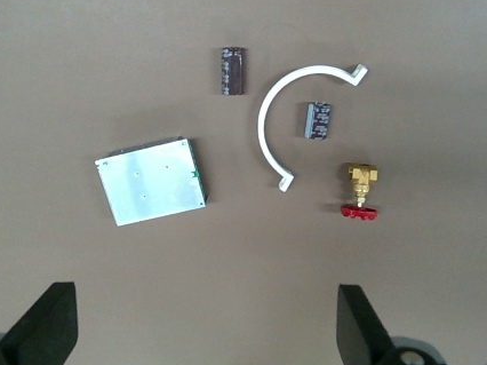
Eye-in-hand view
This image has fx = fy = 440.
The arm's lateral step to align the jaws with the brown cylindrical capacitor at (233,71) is 0.9 centimeters to the right.
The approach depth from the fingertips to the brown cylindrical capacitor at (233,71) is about 42.6 centimeters.
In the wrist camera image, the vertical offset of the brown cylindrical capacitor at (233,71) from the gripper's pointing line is 11.6 centimeters up.
